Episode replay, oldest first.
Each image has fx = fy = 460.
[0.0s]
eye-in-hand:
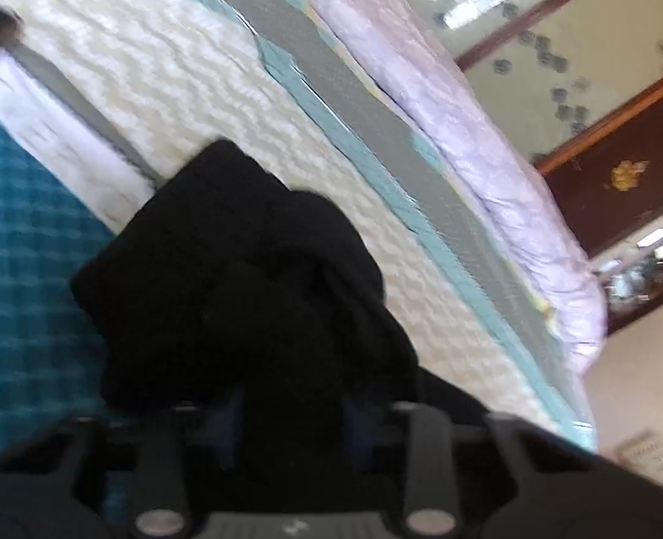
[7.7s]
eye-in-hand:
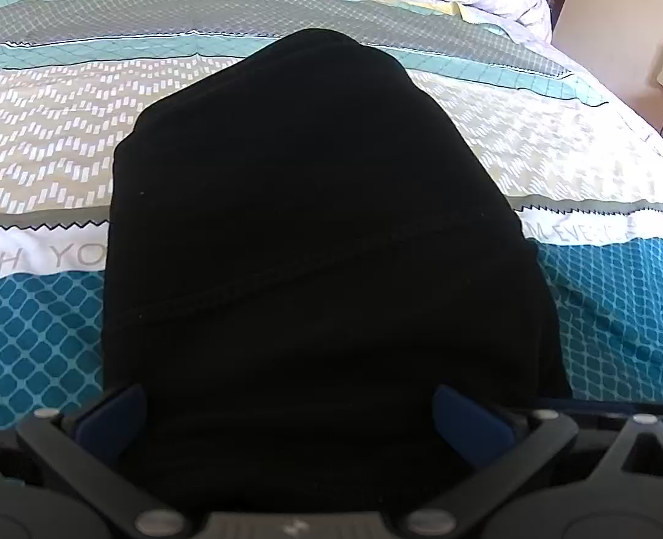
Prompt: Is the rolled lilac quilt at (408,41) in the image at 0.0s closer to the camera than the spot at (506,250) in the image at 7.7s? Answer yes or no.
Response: no

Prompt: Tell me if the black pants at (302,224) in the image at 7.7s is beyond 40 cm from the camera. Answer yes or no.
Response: no

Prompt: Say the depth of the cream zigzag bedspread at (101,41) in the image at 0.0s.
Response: 23.6 cm

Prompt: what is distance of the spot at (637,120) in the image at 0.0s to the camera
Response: 216.7 cm

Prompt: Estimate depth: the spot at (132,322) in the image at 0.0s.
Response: 13.5 cm

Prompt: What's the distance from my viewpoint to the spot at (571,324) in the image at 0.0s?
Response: 124.6 cm

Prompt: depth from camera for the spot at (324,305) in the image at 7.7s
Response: 14.8 cm

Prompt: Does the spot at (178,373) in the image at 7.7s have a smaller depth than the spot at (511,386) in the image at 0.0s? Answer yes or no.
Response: yes

